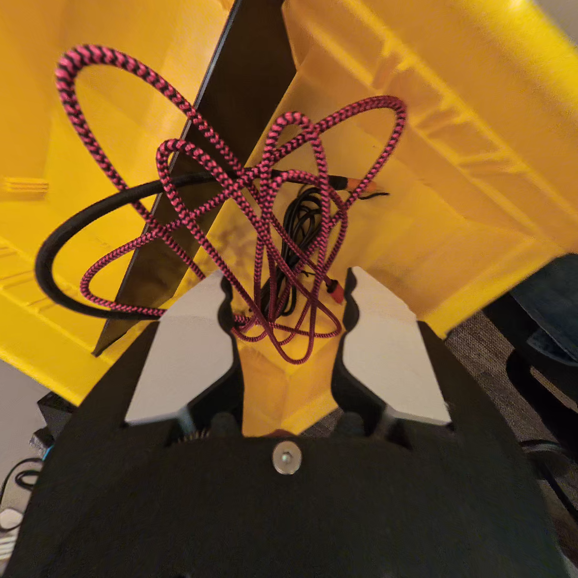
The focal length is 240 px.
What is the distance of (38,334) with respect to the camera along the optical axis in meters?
0.141

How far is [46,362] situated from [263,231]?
0.144 meters

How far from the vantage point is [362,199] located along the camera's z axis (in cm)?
15.2

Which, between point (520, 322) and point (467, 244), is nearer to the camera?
point (467, 244)

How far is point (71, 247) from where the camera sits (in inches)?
7.38

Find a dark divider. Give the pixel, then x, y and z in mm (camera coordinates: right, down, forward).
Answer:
(237, 94), at (-21, -80, 100)

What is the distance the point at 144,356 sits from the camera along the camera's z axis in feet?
0.247

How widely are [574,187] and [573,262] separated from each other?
0.159m

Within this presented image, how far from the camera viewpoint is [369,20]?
0.068 meters

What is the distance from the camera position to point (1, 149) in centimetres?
16.0

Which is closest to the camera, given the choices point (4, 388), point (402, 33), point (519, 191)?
point (402, 33)

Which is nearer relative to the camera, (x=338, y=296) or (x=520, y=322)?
(x=338, y=296)

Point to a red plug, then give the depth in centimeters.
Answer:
(336,289), 16.6 centimeters

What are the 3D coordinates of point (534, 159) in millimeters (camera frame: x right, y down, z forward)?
(69, -37, 68)

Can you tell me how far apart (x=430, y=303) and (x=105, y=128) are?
0.782ft

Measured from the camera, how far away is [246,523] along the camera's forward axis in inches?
1.61

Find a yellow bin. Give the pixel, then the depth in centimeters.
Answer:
(438,131), 9.0 centimeters

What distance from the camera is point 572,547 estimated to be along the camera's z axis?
1.295 meters

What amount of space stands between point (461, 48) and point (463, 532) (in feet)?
0.320

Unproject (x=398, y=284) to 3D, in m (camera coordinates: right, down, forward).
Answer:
(0.076, -0.003, 0.169)
